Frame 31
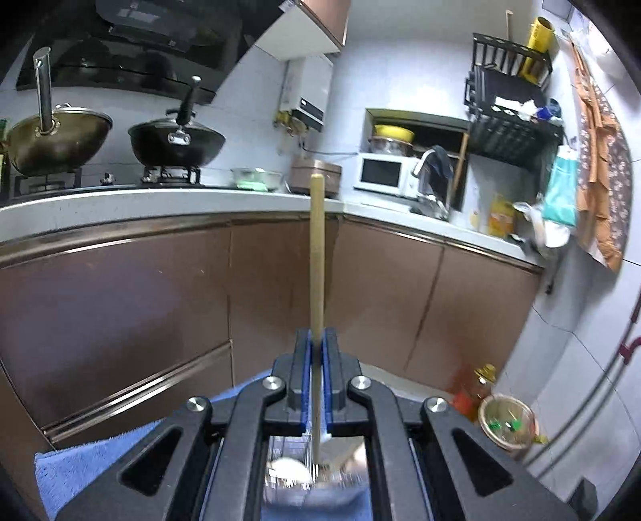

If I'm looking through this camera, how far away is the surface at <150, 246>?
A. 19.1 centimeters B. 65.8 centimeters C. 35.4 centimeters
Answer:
C.
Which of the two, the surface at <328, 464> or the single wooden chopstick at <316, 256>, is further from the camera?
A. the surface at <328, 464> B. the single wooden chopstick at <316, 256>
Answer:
A.
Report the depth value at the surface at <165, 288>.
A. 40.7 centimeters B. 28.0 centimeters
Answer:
A.
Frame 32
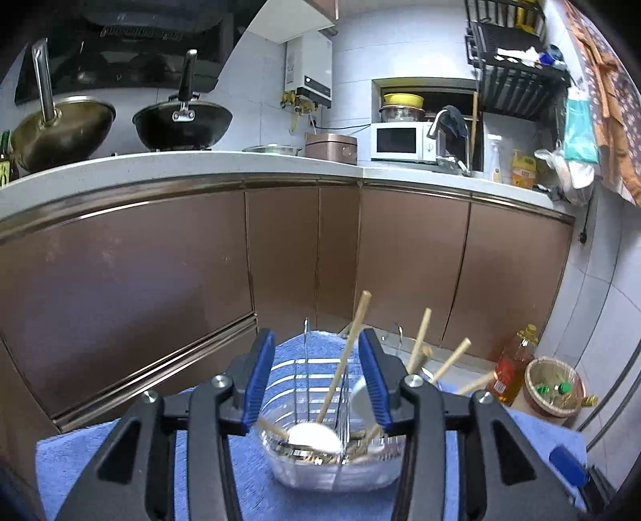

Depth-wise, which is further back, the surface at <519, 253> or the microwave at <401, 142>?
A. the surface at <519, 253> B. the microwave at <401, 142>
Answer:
B.
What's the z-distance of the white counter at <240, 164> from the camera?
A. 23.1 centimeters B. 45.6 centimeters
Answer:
B.
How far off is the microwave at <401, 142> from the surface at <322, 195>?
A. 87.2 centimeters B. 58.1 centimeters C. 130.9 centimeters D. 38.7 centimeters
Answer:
A.
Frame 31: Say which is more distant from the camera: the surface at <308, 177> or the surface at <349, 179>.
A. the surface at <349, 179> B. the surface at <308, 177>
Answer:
A.
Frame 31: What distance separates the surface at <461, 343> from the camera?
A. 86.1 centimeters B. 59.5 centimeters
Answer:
A.
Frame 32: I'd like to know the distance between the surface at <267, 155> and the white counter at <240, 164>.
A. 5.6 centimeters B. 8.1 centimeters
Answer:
B.
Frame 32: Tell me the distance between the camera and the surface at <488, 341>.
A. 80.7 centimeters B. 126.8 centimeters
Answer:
A.
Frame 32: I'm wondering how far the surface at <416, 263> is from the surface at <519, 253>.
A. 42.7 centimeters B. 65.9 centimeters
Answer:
A.
